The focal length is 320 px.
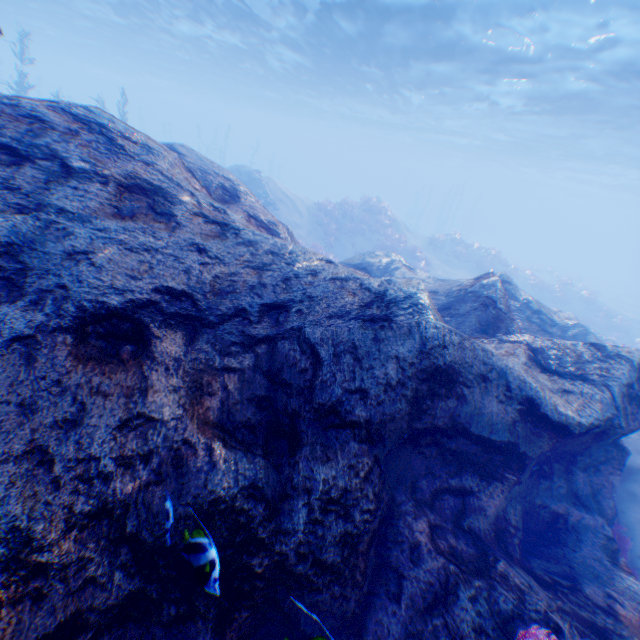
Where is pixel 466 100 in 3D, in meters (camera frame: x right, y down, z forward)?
(11.20, -16.78, 24.47)

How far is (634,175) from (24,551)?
54472 mm

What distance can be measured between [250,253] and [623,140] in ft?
115

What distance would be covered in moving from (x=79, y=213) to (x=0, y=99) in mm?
2030

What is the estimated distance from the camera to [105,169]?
3811 mm

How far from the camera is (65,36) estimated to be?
3425 centimetres

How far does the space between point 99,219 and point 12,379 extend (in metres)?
1.82

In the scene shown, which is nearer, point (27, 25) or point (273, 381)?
point (273, 381)

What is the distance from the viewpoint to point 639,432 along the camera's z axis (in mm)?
6625

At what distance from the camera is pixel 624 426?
4.71 m

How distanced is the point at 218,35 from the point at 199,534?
30.9 metres

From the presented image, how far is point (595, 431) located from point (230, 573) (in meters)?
5.07

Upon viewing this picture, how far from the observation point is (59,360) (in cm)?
270

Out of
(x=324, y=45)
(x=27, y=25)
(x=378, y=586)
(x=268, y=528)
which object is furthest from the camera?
(x=27, y=25)

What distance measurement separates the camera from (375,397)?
11.6ft

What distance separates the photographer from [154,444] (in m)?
2.74

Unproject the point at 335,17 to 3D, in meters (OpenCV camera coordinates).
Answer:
(0.80, -15.52, 16.42)

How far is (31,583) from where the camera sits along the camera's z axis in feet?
6.80

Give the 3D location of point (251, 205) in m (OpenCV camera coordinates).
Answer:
(-1.50, -2.50, 6.99)

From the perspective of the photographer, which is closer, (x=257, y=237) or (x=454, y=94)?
(x=257, y=237)

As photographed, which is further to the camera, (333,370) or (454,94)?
(454,94)

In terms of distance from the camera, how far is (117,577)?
2.36 meters

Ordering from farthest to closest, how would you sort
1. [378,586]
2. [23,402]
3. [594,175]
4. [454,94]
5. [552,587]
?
[594,175]
[454,94]
[552,587]
[378,586]
[23,402]
